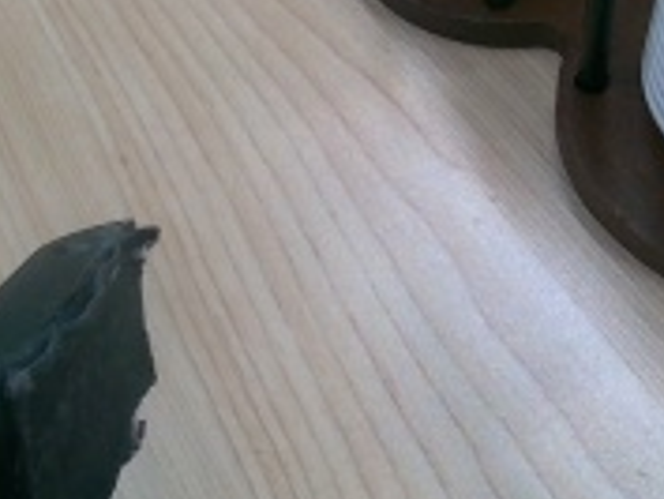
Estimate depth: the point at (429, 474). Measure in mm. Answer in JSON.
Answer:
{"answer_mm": 176}
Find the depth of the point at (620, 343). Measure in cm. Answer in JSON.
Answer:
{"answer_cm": 18.2}
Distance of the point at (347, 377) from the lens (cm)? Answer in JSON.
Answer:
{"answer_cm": 19.0}
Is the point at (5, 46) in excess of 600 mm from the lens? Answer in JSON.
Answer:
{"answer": false}
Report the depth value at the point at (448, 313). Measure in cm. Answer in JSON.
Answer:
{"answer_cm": 19.3}
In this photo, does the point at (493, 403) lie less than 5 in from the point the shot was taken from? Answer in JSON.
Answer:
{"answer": false}
